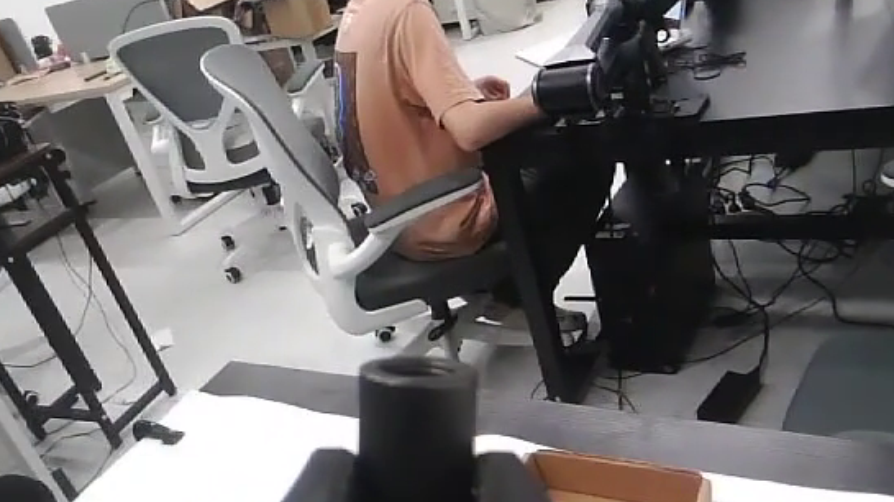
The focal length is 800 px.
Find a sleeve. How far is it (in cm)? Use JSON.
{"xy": [435, 81], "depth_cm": 159.7}
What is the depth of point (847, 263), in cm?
207.1
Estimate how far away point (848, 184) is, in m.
2.366
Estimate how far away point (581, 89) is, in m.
1.147
